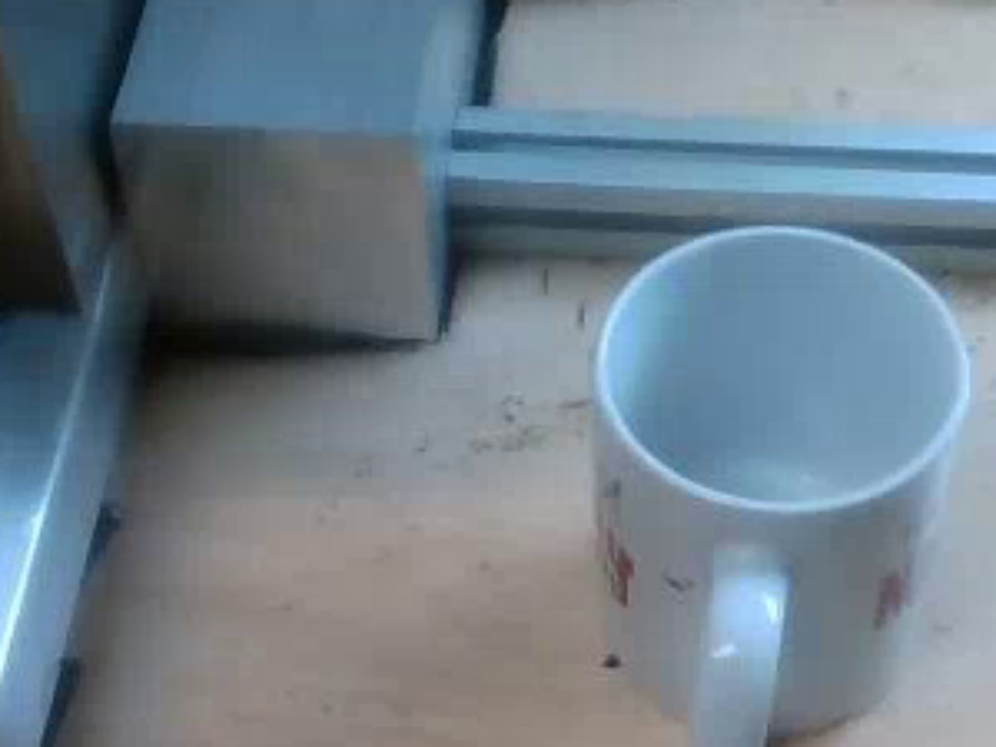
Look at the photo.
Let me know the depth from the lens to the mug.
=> 515 mm
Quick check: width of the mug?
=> 74 mm
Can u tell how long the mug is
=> 120 mm
